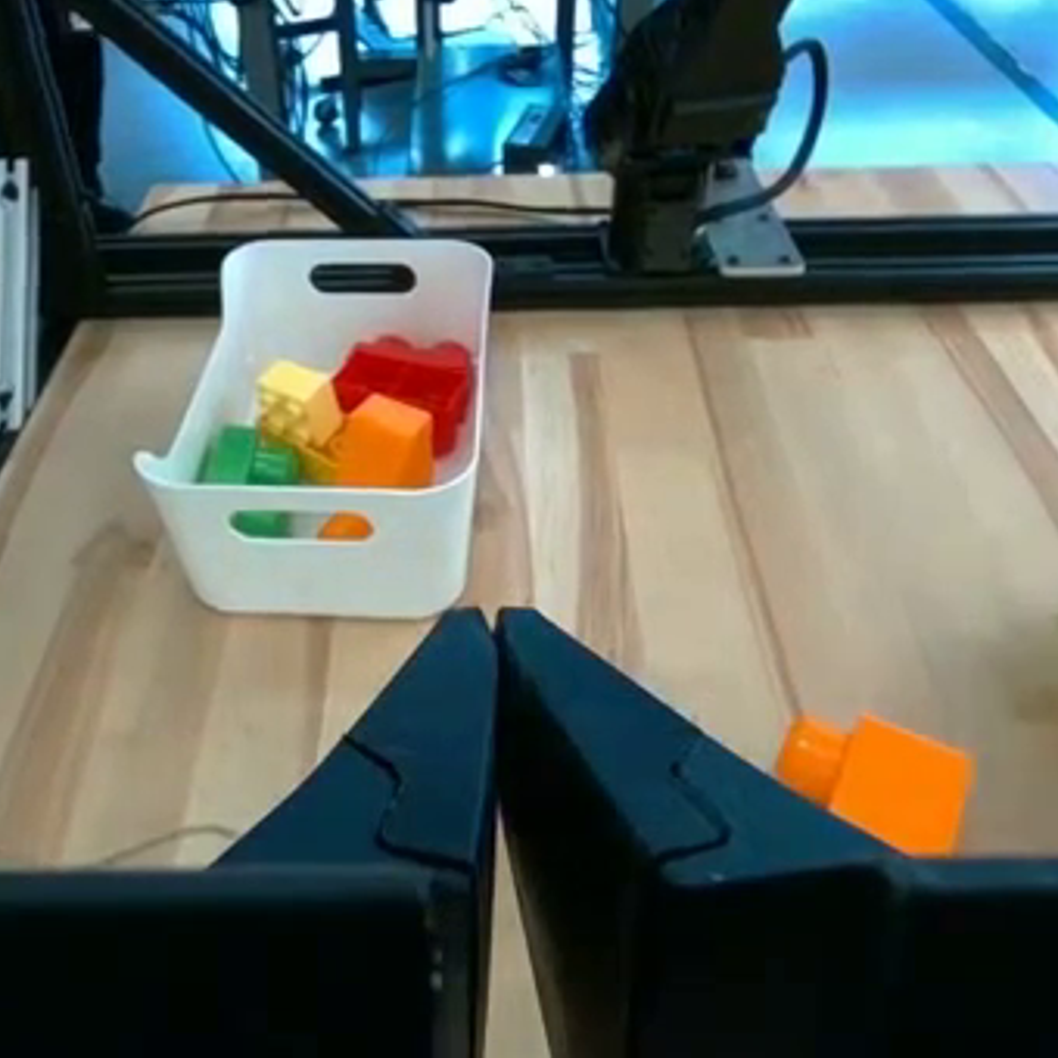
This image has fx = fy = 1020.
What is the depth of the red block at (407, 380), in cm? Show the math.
True size ≈ 6.6 cm
Endpoints: (353, 353), (465, 409)
Size in pixels = √((465 − 353)² + (409 − 353)²) = 125 px
Distance = focal length × true size ÷ size in pixels = 1020 × 6.6 ÷ 125 = 53.9 cm
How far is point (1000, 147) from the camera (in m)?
2.622
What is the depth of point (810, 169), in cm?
72.9
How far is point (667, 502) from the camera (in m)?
0.485
